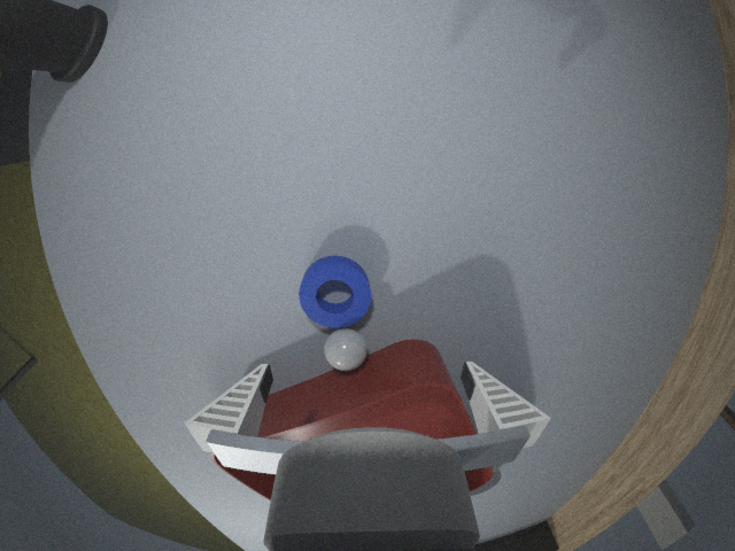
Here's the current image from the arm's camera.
Quick sanity check: the spot at pixel (508, 470) more than 300 millimetres out from the camera? -> yes
Does the spot at pixel (479, 31) or the spot at pixel (477, 323) sit farther from the camera? -> the spot at pixel (477, 323)
Which is nearer to us in this shot, the ball near (345, 349) or the spot at pixel (428, 333)? -> the ball near (345, 349)
The spot at pixel (222, 489) is less than 700 millimetres from camera, true? -> yes
From where this photo was taken, how far away is the spot at pixel (69, 282) in mm? -> 236 millimetres
